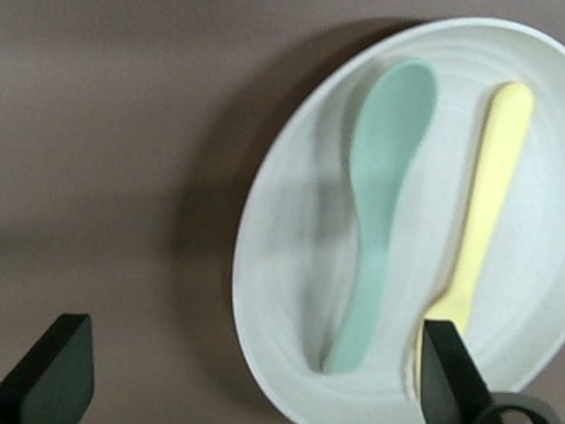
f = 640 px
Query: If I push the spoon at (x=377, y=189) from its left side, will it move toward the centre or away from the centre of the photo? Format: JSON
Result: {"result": "away from the centre"}
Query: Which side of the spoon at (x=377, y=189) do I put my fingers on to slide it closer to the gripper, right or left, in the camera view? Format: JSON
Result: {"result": "right"}
